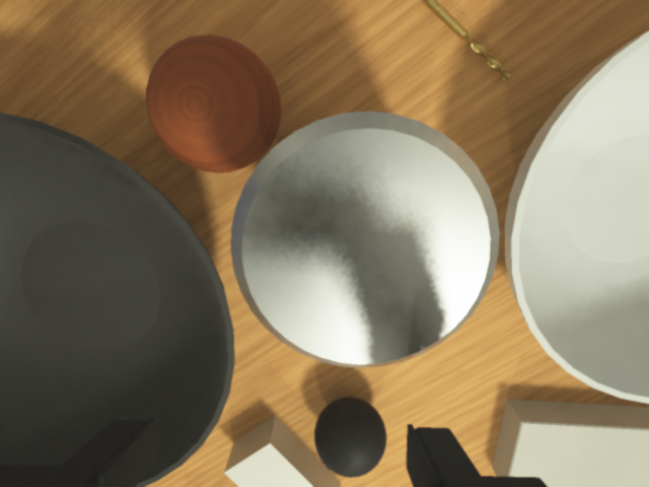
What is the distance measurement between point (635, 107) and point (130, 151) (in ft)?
0.836

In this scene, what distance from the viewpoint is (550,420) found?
227 millimetres

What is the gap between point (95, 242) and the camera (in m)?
0.215

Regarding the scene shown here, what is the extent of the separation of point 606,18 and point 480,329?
0.557ft

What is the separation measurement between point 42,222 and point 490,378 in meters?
0.278

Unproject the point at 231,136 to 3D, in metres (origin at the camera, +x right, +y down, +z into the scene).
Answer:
(-0.036, -0.042, 0.151)

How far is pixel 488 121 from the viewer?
0.196 m

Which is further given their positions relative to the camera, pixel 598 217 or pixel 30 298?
pixel 30 298

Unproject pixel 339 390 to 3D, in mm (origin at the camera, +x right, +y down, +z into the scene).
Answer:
(9, 93, 245)

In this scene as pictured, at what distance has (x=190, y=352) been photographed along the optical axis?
8.63 inches

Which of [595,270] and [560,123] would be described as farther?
[595,270]

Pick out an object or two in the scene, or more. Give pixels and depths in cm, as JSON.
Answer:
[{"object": "box", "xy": [574, 443], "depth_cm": 22.8}, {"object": "ball", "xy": [350, 436], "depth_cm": 20.9}, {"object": "bowl", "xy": [101, 305], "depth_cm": 22.6}, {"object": "can", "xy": [364, 239], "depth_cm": 10.1}, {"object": "block", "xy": [276, 460], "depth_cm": 23.3}]

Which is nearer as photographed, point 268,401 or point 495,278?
point 495,278

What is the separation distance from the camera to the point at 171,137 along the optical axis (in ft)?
0.500

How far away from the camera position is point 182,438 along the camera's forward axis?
0.200m

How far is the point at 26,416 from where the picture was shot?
0.727 feet

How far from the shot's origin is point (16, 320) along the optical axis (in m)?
0.228

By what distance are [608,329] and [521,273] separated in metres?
0.064
